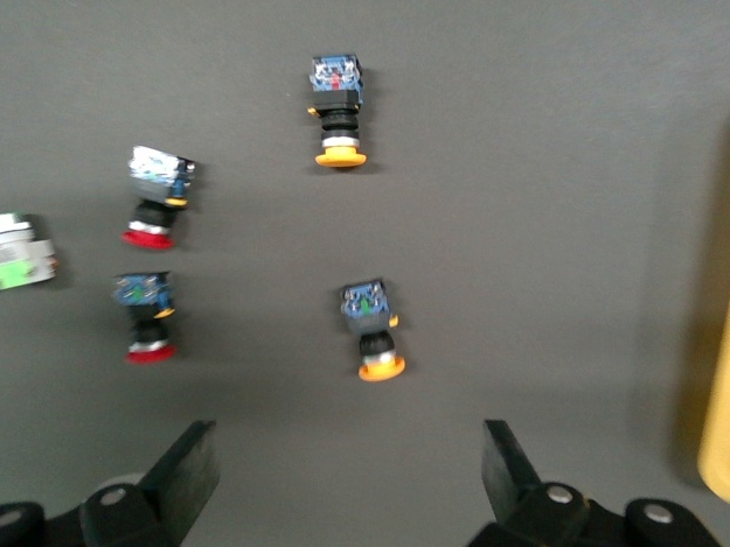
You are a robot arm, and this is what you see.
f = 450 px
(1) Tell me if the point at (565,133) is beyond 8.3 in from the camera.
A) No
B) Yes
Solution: B)
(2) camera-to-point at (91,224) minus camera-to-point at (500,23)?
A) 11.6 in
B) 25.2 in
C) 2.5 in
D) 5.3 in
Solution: C)
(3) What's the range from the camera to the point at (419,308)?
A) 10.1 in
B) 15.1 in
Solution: B)
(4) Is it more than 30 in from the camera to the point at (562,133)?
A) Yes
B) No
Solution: B)
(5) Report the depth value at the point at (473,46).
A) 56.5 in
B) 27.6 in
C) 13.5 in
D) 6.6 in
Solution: C)
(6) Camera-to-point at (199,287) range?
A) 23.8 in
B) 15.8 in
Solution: B)
